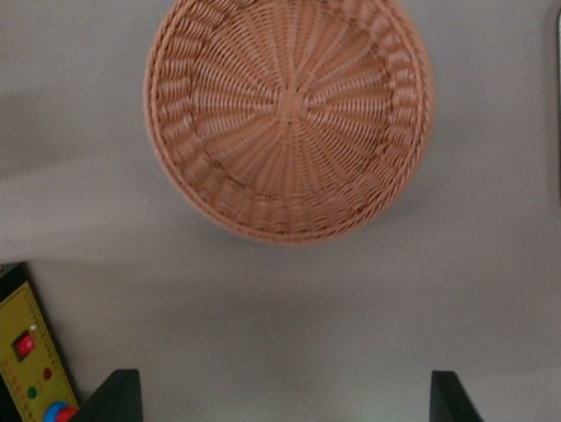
Camera-to-basket near x=290, y=95 range (cm)? A rough figure will do. Write numbers in words.

Fifty-four centimetres

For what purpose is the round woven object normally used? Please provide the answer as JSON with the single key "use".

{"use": "holding or serving items such as bread or fruit"}

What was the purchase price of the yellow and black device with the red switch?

The purchase price of the device cannot be determined from the photo.

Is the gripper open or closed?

The gripper is open.

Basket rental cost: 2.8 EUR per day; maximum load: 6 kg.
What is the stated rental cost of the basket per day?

The stated rental cost of the basket is 2.8 EUR per day.

